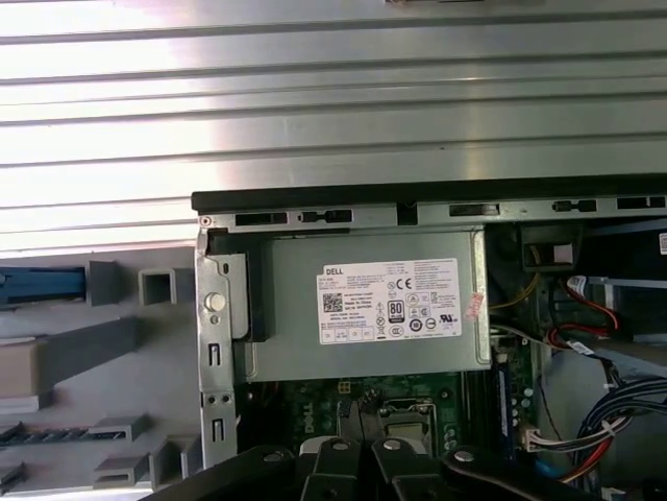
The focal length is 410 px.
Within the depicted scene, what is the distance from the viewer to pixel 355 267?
0.22 metres

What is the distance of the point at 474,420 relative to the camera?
357mm

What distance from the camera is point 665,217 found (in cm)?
23.1

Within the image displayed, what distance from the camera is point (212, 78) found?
0.38 meters

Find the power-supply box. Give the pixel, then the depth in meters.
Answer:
(366, 313), 0.222 meters

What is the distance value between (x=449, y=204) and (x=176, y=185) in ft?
0.88

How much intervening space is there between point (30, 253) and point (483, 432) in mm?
438

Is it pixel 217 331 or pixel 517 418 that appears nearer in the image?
pixel 217 331

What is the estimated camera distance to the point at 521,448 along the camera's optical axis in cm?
34.6

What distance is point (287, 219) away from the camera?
0.21m

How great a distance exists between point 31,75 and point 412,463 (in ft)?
1.52

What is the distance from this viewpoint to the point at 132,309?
37.0 centimetres

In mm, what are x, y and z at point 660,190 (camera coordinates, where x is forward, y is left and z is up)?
(218, -175, 35)

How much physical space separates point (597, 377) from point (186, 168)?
42.5cm

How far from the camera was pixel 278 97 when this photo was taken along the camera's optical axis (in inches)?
15.12

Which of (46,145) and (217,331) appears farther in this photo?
(46,145)

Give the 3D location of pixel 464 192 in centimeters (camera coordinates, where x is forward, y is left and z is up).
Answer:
(21.4, -6.8, 3.2)

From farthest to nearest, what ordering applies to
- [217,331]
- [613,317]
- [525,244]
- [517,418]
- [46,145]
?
1. [46,145]
2. [517,418]
3. [613,317]
4. [525,244]
5. [217,331]
